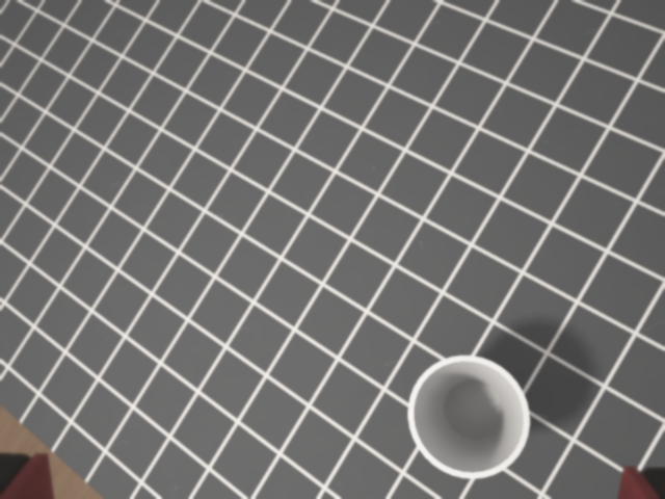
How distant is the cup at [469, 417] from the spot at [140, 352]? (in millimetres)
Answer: 292 millimetres
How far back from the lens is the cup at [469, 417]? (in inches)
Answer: 17.7 inches
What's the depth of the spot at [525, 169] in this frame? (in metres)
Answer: 0.484 metres
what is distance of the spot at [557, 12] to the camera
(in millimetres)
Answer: 506 millimetres
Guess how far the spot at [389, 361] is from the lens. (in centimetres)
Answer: 47.9 centimetres
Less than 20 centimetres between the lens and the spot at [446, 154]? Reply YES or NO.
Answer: NO
